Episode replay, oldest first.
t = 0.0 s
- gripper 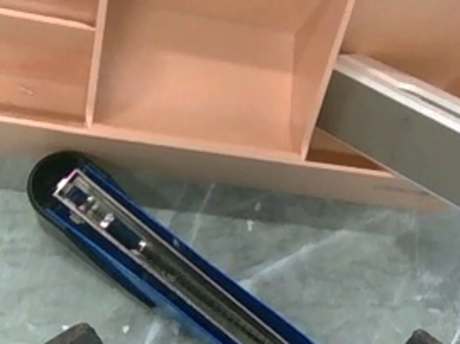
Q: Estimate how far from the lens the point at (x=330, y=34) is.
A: Close to 26.3 centimetres.
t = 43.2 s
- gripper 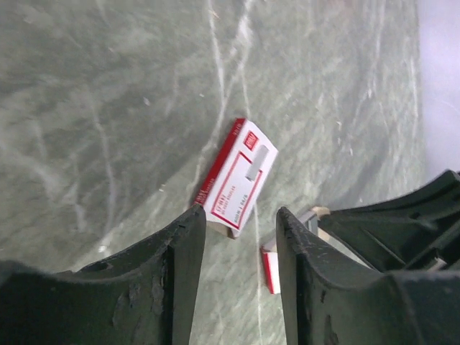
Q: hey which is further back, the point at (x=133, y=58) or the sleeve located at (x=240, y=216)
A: The sleeve located at (x=240, y=216) is deeper.
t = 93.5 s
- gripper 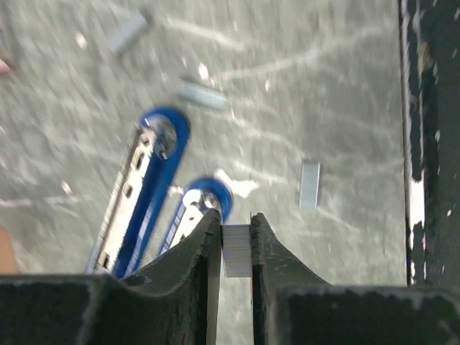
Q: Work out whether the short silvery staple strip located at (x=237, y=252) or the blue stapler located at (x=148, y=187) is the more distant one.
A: The blue stapler is more distant.
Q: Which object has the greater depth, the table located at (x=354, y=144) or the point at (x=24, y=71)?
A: The point at (x=24, y=71) lies farther out.
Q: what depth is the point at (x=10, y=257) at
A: Close to 29.5 centimetres.
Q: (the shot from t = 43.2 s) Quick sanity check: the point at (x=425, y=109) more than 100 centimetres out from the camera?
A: Nope.
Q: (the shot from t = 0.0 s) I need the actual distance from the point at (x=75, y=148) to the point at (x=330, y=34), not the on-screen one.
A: My estimate is 10.2 centimetres.
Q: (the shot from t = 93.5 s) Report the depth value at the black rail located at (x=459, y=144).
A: 21.8 centimetres, roughly.
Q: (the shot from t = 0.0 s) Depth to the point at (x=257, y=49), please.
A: I'd say 30.2 centimetres.
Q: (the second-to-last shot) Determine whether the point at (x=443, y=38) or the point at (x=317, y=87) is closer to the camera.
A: The point at (x=317, y=87), by the look of it.
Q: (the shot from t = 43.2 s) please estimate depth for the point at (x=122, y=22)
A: Around 14.6 centimetres.
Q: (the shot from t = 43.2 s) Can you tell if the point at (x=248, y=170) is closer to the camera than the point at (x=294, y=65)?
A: Yep.
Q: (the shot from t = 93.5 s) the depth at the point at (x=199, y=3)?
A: Looks like 24.1 centimetres.
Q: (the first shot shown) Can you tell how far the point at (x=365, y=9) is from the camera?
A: It's about 28.3 centimetres away.
